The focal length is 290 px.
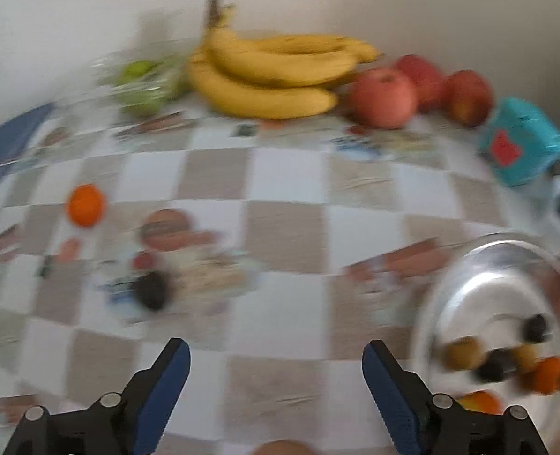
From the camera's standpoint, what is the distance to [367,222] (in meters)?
0.23

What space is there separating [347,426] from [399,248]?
0.14m

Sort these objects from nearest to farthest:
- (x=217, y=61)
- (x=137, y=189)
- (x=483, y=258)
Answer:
1. (x=483, y=258)
2. (x=137, y=189)
3. (x=217, y=61)

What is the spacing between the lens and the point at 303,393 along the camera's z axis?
161 millimetres

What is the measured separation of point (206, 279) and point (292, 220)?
0.08 meters

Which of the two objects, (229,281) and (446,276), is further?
(229,281)

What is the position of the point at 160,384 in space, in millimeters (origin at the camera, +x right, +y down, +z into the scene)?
(-38, 48, 75)

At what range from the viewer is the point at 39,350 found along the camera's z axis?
166mm

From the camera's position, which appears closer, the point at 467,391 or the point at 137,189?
the point at 467,391

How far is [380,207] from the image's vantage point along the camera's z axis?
0.23 meters

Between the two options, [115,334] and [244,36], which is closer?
[115,334]

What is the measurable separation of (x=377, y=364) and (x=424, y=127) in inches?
12.12

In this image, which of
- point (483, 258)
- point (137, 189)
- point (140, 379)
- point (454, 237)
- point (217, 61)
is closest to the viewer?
point (140, 379)

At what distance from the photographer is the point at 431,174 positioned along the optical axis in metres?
0.26

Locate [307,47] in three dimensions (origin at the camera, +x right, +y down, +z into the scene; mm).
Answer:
(32, -206, 281)

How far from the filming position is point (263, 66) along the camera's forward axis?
10.21 inches

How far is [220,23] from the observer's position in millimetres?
267

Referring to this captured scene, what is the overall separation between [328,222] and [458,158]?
0.19 m

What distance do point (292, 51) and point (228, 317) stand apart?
284mm

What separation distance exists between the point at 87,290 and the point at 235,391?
5.83 inches

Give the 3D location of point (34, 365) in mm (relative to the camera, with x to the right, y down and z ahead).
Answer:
(-212, 109, 158)

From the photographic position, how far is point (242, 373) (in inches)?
6.61

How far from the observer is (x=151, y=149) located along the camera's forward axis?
0.28 metres
